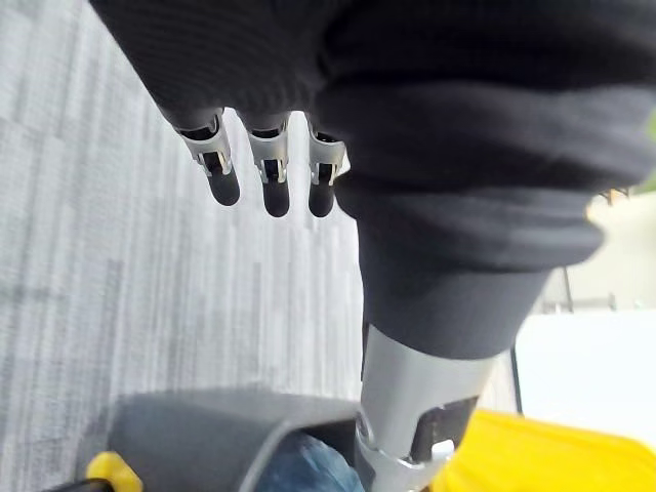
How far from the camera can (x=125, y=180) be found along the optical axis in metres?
0.561

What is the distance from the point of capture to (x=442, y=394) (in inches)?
3.60

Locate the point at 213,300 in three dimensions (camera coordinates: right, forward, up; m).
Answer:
(-0.257, 0.651, -0.093)

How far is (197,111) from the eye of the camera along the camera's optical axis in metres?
0.083

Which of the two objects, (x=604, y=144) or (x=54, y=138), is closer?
(x=604, y=144)

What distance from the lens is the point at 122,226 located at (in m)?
0.547

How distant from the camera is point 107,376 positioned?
49.9 centimetres

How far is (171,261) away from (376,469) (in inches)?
22.24

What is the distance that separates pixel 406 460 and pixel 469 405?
0.093 feet

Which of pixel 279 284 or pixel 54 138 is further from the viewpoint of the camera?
pixel 279 284

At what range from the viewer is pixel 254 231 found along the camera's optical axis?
751mm

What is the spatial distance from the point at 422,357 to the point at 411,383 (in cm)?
1.2

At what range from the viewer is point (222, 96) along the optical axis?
0.244ft

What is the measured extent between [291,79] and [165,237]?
24.55 inches

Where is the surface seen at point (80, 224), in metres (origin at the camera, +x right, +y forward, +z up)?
(-0.419, 0.506, 0.052)

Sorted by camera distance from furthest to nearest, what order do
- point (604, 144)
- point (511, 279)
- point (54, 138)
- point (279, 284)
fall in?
1. point (279, 284)
2. point (54, 138)
3. point (511, 279)
4. point (604, 144)

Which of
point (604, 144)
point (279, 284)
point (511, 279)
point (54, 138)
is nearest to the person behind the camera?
point (604, 144)

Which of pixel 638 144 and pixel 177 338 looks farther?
pixel 177 338

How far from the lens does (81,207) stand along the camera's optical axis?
51.0 centimetres

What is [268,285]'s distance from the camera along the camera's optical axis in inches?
29.87

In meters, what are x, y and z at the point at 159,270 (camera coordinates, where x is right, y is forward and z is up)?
(-0.332, 0.581, -0.025)

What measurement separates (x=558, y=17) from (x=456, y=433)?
109mm
